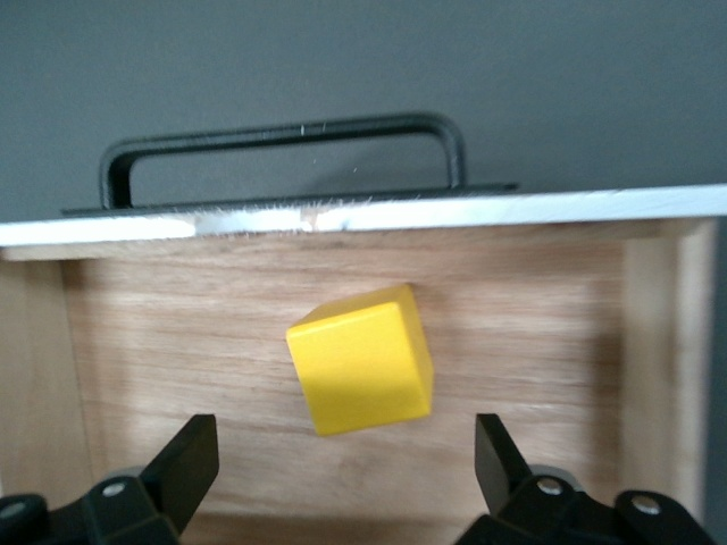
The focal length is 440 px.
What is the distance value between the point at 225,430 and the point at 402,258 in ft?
0.466

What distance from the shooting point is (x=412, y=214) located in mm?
142

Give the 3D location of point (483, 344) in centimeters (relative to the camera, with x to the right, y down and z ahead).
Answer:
(5.7, 3.4, 21.5)

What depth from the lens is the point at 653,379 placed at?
0.183 meters

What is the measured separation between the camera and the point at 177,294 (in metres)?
0.237

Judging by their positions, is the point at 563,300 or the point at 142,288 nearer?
the point at 563,300

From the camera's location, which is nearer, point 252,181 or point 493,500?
point 493,500

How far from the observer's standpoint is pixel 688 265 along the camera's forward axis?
0.158 m

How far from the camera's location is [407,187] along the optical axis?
0.322m

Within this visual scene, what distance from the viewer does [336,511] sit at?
0.248 meters

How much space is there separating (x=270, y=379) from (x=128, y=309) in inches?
3.52

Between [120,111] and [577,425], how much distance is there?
382 mm

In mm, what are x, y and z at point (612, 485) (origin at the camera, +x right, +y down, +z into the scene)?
(124, 106, 219)

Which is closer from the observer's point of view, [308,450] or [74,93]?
[308,450]

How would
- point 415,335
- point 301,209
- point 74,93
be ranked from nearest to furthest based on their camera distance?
point 301,209 → point 415,335 → point 74,93

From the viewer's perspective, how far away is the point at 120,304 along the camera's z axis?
9.61 inches

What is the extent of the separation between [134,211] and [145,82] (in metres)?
0.216

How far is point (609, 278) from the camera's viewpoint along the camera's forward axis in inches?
7.86

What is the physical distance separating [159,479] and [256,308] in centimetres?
12.1

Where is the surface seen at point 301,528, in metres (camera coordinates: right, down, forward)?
(-0.038, 0.148, 0.255)

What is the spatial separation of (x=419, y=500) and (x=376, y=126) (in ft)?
0.639

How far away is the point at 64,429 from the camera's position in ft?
0.812

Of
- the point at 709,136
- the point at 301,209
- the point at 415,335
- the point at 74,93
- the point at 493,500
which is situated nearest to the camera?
the point at 493,500
